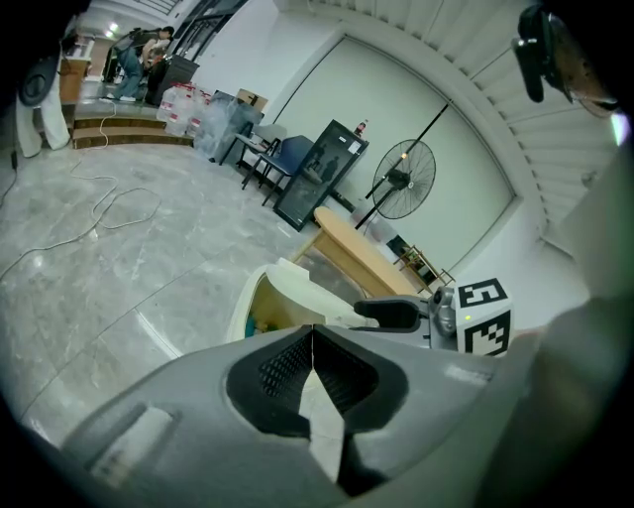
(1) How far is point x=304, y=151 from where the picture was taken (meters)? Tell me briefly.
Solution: Point x=304, y=151 is at a depth of 1.496 meters.
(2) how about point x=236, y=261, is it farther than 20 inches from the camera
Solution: yes
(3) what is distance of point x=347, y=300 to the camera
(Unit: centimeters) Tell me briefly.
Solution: Seen from the camera, point x=347, y=300 lies at a depth of 125.5 centimeters.
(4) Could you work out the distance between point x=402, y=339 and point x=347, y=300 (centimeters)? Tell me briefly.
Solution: Point x=402, y=339 and point x=347, y=300 are 119.1 centimeters apart.
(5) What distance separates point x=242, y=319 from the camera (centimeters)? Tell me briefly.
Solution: From the lens, point x=242, y=319 is about 23.7 centimeters away.
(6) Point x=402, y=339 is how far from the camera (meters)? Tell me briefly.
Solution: From where the picture was taken, point x=402, y=339 is about 0.130 meters away.
